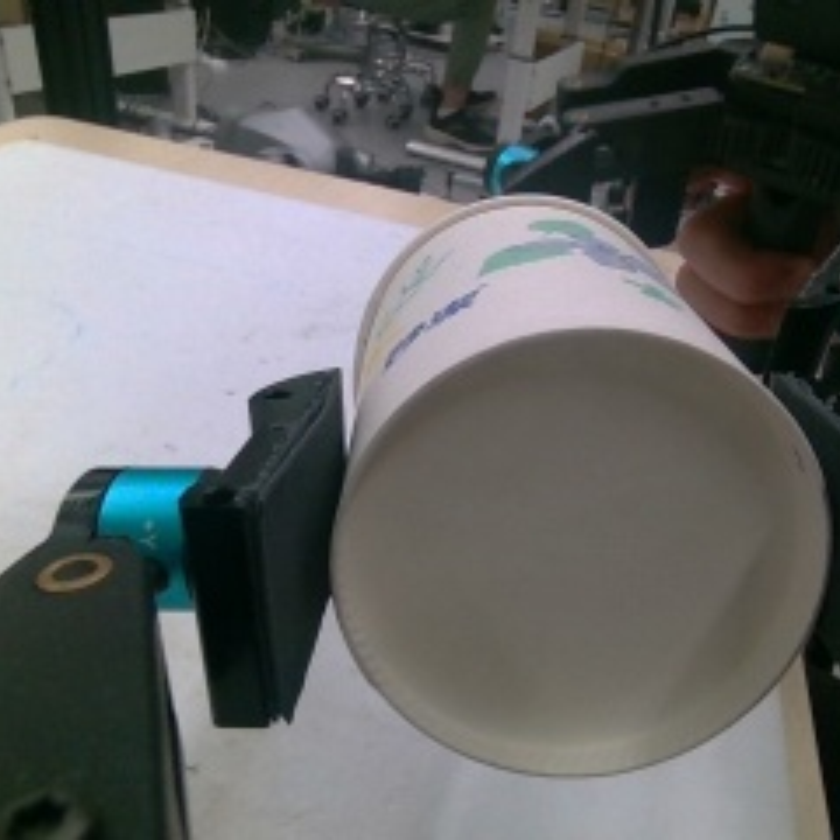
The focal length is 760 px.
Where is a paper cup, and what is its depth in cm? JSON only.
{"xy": [582, 533], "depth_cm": 8.1}
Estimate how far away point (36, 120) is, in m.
0.629
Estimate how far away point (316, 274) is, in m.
0.424
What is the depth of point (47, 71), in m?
1.189
